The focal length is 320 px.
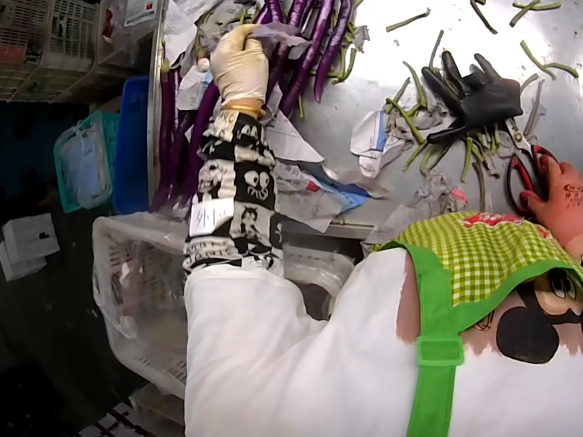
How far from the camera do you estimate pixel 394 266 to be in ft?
0.910

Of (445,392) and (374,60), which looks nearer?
(445,392)

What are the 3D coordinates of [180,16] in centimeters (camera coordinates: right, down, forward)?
(-23.0, -39.7, 52.7)

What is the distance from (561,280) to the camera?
0.635ft

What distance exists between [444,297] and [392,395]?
3.13 inches

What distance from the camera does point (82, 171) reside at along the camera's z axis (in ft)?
4.610

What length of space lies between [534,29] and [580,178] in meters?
0.251

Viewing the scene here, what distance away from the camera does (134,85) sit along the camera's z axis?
126.1 centimetres

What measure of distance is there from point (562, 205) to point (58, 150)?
210.6 centimetres

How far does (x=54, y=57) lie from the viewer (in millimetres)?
996

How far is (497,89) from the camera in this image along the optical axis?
0.363 meters

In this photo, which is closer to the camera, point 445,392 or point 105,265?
point 445,392

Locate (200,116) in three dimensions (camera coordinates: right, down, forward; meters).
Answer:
(-0.167, -0.182, 0.549)

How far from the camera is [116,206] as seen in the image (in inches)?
52.08

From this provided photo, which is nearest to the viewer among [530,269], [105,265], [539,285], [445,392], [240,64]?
[445,392]

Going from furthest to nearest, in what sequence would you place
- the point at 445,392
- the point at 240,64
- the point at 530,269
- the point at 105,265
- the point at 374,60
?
the point at 105,265
the point at 374,60
the point at 240,64
the point at 530,269
the point at 445,392

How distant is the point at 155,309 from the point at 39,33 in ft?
4.011

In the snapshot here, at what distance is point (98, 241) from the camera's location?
67.2cm

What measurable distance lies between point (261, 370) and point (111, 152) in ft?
4.498

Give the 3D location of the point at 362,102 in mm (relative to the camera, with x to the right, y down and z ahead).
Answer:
(114, -185, 487)

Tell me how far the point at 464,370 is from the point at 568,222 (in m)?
0.311

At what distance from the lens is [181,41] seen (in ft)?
1.814

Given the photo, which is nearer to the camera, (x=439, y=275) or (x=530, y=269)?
(x=530, y=269)
